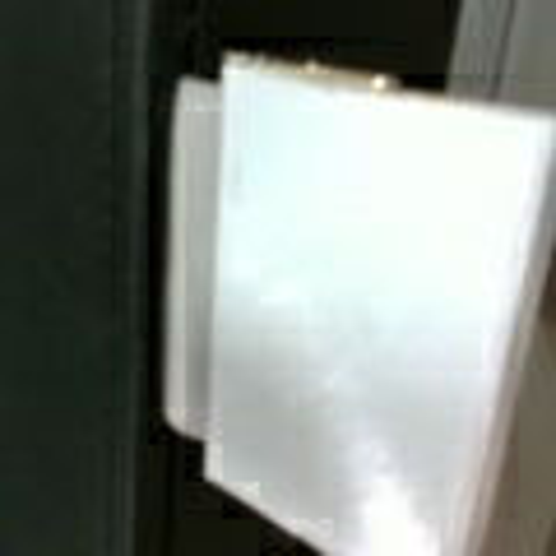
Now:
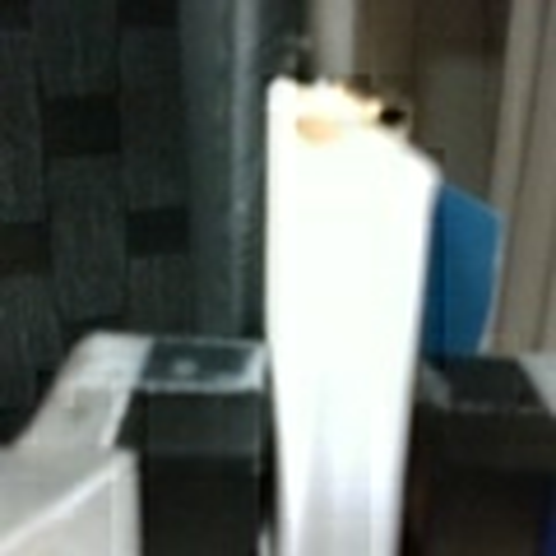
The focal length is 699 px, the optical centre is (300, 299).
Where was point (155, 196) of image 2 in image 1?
out of view
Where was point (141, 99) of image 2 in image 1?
out of view
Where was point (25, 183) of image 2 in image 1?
out of view
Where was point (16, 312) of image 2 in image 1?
out of view
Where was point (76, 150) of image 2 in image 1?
out of view
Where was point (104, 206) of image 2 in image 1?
out of view
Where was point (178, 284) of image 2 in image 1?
out of view
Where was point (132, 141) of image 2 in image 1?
out of view
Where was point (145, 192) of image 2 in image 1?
out of view
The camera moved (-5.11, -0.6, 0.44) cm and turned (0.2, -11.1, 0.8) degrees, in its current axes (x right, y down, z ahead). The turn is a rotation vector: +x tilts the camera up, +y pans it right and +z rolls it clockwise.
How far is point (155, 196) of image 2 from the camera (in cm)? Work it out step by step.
In image 1: out of view, so can't triangulate
Depth by eye: about 37.9 cm
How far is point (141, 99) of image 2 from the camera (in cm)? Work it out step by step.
In image 1: out of view, so can't triangulate
Depth by eye: about 35.7 cm
